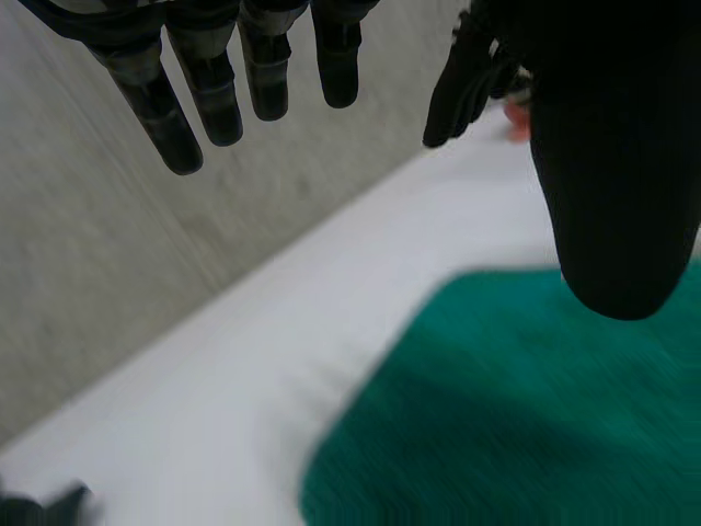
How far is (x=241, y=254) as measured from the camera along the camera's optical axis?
0.69 meters

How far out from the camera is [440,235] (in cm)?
44.5

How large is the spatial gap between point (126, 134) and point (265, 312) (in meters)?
0.33

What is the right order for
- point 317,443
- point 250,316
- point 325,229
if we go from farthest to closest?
1. point 325,229
2. point 250,316
3. point 317,443

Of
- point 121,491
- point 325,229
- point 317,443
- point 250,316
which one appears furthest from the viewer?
point 325,229

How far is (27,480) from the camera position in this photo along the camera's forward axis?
0.43m

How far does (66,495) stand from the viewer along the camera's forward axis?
299mm

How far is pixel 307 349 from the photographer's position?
1.232 ft

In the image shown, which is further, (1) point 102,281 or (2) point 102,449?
(1) point 102,281

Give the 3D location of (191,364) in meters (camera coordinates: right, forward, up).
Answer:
(-0.179, 0.479, -0.109)

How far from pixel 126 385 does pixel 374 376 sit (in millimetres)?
382

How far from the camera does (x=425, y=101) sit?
83.7 cm

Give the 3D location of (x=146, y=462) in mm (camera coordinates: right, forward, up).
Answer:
(-166, 344, -158)

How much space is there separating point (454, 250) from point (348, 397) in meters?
0.18

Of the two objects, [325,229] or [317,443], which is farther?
[325,229]

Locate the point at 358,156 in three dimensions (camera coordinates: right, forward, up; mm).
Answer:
(13, 775, 199)

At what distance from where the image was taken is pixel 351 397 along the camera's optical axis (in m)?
0.29

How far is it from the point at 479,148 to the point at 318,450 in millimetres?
539

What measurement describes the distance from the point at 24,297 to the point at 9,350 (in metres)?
0.07

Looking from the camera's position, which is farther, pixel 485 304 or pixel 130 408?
pixel 130 408

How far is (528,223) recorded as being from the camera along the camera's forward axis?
375 mm

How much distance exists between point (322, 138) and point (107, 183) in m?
0.34

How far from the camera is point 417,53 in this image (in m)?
0.82
